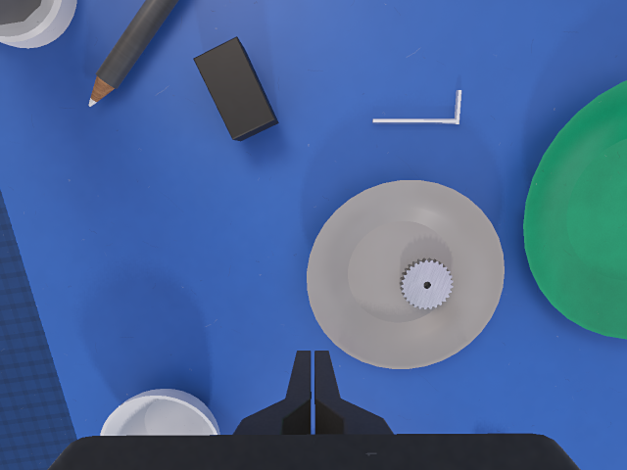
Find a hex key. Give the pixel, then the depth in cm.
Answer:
(425, 120), 31.7 cm

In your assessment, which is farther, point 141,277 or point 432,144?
point 141,277

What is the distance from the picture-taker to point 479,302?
0.336 meters

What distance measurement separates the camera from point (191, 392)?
370 millimetres

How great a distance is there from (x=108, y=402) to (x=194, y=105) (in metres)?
0.291

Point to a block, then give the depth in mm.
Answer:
(236, 89), 279 mm

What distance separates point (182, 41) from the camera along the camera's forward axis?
307 mm

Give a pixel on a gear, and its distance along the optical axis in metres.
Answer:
(423, 275), 0.336 metres

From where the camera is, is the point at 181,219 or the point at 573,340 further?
the point at 573,340

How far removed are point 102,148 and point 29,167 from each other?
65mm

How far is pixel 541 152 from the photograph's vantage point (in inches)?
12.85

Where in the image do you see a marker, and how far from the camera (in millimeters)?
[130, 46], 292 millimeters

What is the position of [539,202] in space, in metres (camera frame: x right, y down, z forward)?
(0.185, -0.027, 0.317)

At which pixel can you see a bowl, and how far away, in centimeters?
(161, 415), 37.0 centimeters

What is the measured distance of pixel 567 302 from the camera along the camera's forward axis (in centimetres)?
33.3

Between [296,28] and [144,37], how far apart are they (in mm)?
116

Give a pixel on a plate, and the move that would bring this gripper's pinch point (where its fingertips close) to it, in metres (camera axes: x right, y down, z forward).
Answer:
(376,263), offset (0.056, -0.018, 0.219)

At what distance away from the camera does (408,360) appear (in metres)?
0.343

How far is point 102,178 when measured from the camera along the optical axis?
1.077 ft

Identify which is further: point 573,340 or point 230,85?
point 573,340

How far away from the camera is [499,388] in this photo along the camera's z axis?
1.219 ft

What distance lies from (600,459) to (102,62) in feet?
1.934

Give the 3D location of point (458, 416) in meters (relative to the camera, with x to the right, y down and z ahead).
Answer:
(0.141, 0.177, 0.378)
